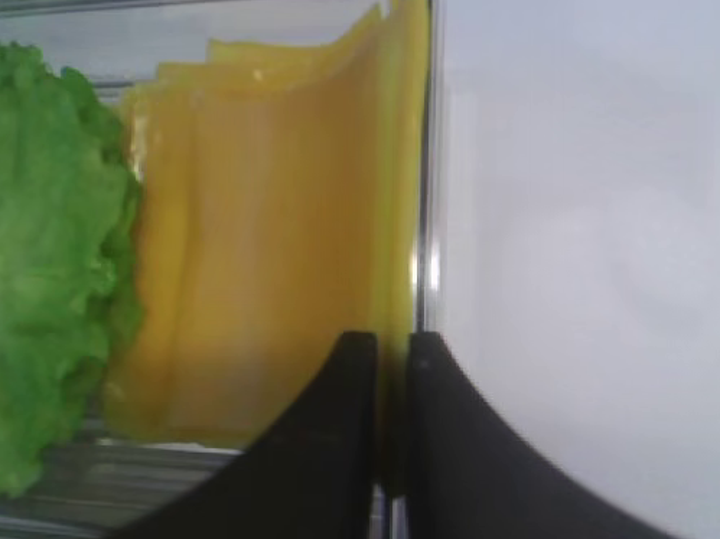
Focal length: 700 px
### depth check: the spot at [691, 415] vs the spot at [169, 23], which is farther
spot at [169, 23]

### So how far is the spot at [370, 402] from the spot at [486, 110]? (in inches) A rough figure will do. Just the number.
5

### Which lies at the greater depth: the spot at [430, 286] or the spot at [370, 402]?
spot at [430, 286]

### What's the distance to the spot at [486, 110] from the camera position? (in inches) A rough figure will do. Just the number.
7

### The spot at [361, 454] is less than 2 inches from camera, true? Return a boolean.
false

